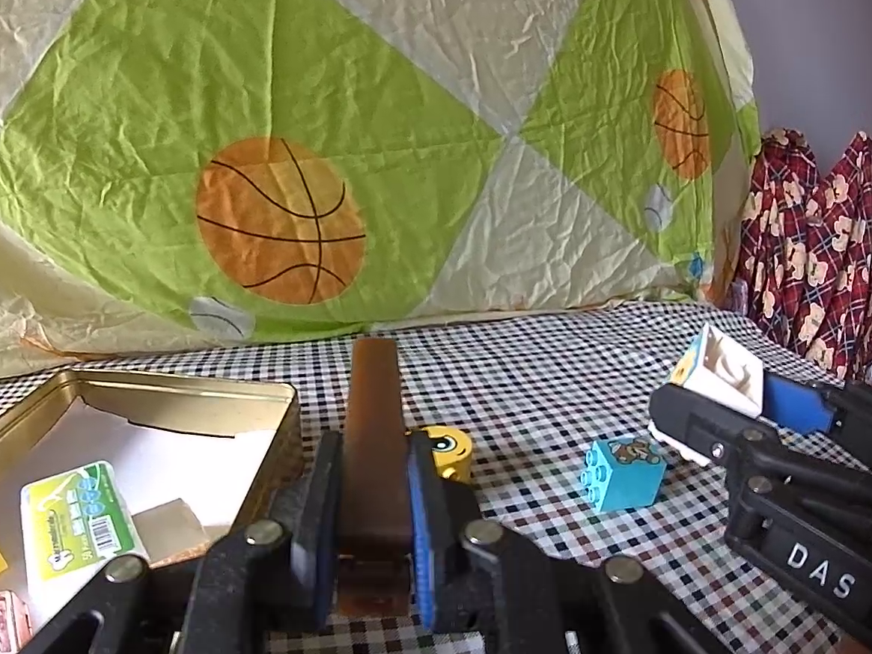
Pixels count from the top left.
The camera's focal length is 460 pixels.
More than 0.04 meters wide: is that true of the brown bar located at (376, 518)?
a: No
b: Yes
a
How far does the camera sit from the brown bar located at (376, 518)?
a: 0.161 meters
b: 0.091 meters
b
